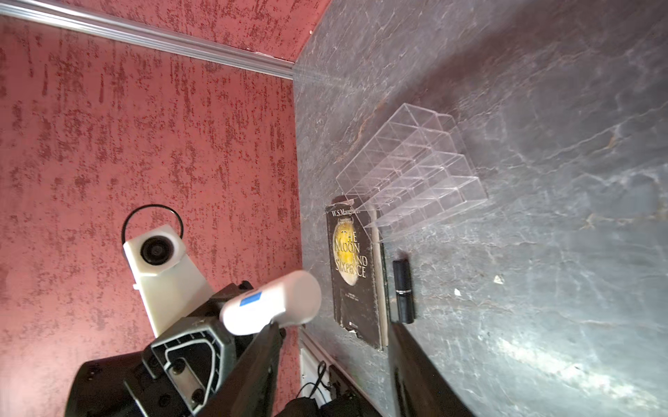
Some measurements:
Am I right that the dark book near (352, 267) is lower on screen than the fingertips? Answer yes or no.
No.
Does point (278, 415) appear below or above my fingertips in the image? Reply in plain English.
In the image, point (278, 415) is below the fingertips.
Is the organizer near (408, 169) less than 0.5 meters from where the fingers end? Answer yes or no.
yes
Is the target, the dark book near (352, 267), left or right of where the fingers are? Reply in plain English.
From the hand's current position, the dark book near (352, 267) is to the right.
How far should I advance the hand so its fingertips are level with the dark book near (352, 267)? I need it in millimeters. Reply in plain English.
To be level with the dark book near (352, 267), the gripper must still advance 255 millimeters.
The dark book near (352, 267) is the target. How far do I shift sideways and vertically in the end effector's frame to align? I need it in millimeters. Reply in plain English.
In the gripper frame, pointing the fingers straight at the dark book near (352, 267) calls for a shift of 37 millimeters to the right and 184 millimeters down.
